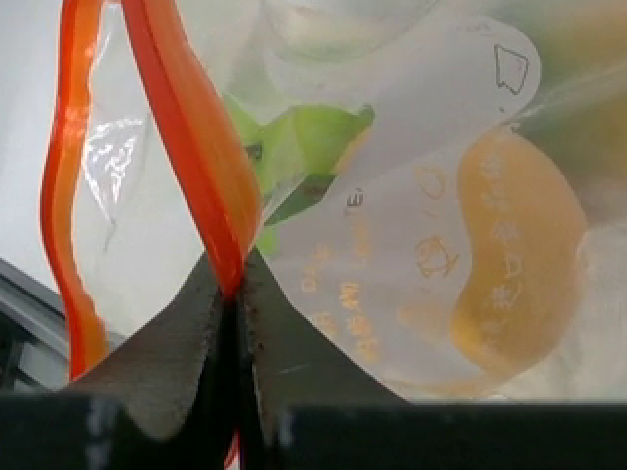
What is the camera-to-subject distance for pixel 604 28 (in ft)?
1.099

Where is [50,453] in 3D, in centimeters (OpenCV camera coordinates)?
(-1.1, 0.9, 3.2)

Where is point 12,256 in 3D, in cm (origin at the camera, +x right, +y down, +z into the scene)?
(-22.2, 1.5, 54.6)

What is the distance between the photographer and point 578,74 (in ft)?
1.101

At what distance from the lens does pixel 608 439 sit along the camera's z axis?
0.035 m

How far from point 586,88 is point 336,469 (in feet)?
1.081

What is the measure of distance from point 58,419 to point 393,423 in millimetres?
15

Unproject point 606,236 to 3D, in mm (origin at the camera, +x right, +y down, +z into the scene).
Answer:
(122, 0, 339)

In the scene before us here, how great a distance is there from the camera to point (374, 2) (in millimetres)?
399

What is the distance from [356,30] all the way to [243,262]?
0.947 ft

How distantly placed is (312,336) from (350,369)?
1.3 cm

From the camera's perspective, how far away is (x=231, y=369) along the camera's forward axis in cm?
10.8

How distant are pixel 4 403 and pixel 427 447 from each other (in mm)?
18

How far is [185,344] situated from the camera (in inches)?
3.90

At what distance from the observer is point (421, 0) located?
38.7 centimetres

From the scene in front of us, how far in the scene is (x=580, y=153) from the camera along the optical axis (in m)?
0.337

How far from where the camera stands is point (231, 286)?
5.00 inches
